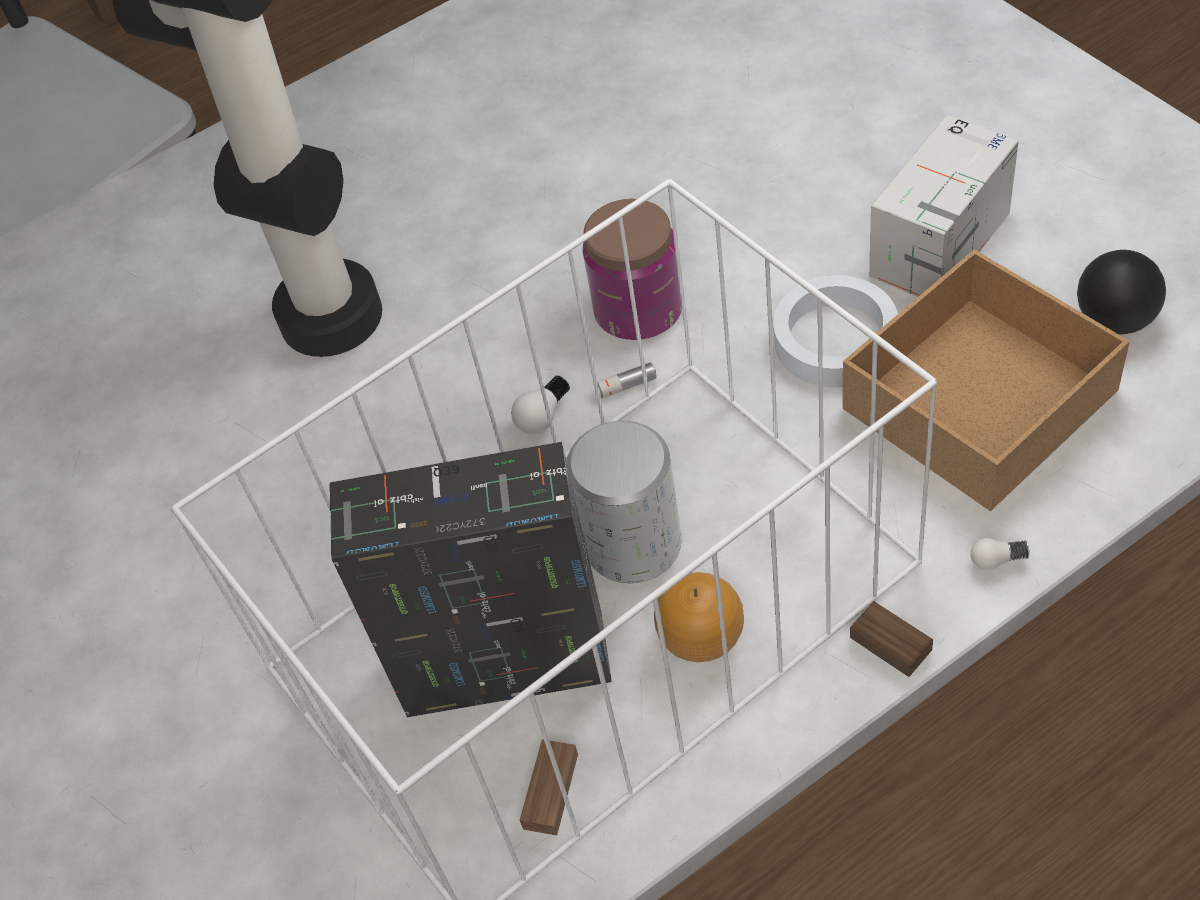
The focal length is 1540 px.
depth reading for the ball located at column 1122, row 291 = 118.7 centimeters
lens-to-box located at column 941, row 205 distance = 122.9 centimeters
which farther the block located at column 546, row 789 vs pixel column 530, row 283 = pixel column 530, row 283
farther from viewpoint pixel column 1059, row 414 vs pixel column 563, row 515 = pixel column 1059, row 414
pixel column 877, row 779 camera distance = 191.5 centimeters
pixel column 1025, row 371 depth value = 122.2 centimeters
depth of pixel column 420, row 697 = 108.6 centimeters
